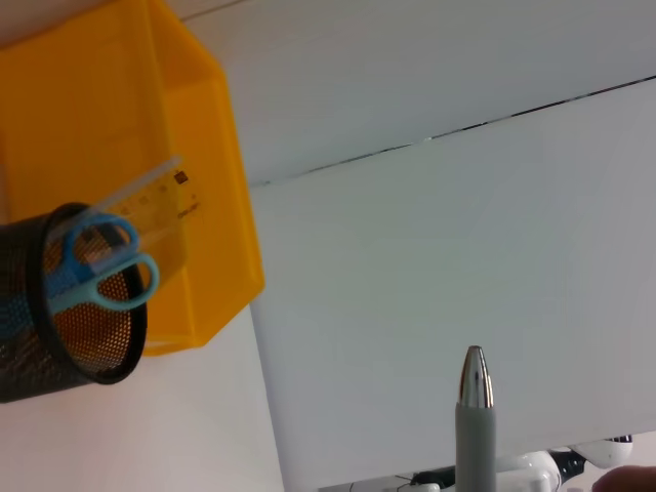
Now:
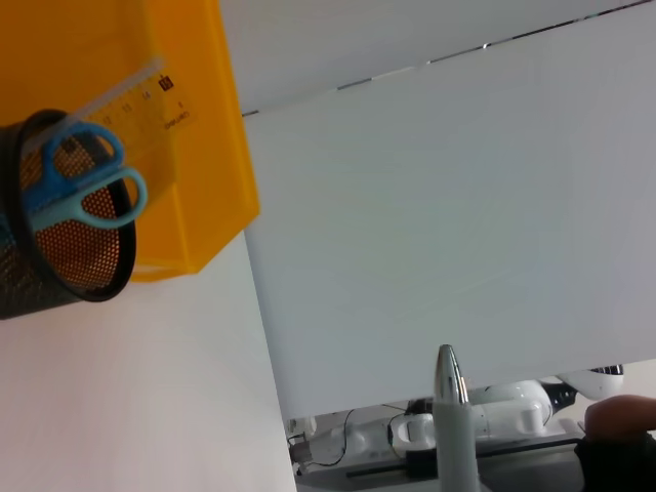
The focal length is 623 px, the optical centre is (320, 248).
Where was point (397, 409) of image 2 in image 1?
[404, 479]
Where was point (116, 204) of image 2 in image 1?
[129, 287]
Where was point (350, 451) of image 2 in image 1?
out of view
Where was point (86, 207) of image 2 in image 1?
[101, 290]
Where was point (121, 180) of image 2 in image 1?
[135, 265]
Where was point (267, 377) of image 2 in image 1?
[270, 448]
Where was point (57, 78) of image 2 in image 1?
[78, 165]
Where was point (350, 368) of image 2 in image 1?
[353, 439]
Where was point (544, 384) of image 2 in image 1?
[553, 453]
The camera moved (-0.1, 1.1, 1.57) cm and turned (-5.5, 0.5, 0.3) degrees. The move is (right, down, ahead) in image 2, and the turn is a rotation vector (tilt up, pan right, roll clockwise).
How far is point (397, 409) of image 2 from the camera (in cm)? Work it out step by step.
Same point in image 1: (404, 479)
Lens distortion: small
With the camera's turn undone = (404, 479) rotated by (5.5, -0.5, -0.3) degrees = (397, 412)
Parallax in y = 412 - 409 = 3 px, too small to triangulate
Estimated depth ≈ 188.3 cm
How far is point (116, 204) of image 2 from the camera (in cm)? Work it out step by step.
Same point in image 1: (129, 287)
Lens distortion: small
With the camera's turn undone = (129, 287) rotated by (5.5, -0.5, -0.3) degrees = (123, 228)
Parallax in y = 228 - 204 = 24 px
Pixels from centre = 228 - 248 = -20 px
Depth = (focal length × move down - pixels from centre × move ahead) / parallax = (623 × 1.1 - (-20) × 1.57) / 24 = (685.3 - (-31.4)) / 24 = 716.7 / 24 = 29.9 cm
